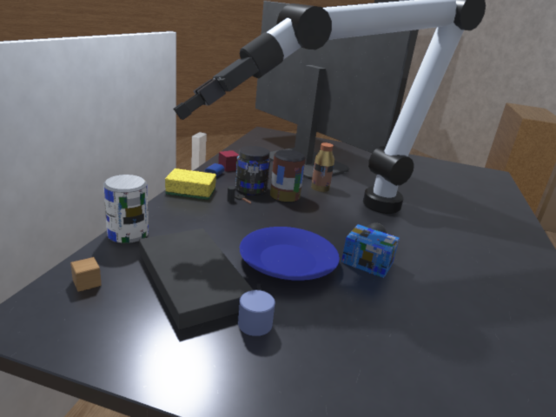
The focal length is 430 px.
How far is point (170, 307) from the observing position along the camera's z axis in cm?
62.4

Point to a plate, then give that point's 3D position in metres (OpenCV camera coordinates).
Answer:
(289, 253), at (0.022, 0.084, 0.808)

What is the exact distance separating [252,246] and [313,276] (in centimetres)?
14.0

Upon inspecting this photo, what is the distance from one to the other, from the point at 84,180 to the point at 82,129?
0.149 m

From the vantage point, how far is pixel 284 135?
60.21 inches

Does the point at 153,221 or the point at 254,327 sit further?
the point at 153,221

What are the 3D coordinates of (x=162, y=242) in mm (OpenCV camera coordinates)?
(-202, 60, 748)

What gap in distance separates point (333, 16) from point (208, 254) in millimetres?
479

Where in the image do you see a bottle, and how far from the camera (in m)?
(323, 168), 1.076 m

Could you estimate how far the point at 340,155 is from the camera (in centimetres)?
139.6

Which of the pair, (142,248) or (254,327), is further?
(142,248)

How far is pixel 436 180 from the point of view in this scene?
127.3 centimetres

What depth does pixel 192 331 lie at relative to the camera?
60.1cm

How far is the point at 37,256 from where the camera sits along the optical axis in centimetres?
113.5

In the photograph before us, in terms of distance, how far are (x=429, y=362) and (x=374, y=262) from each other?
0.214 m

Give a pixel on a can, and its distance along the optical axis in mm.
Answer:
(287, 175), 986 mm

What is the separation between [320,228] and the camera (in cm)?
91.8

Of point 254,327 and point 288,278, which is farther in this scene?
point 288,278

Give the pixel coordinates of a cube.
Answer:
[228, 160]

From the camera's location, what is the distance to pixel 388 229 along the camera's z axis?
0.948 m

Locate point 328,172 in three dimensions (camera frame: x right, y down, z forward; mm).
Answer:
(128, -91, 1083)
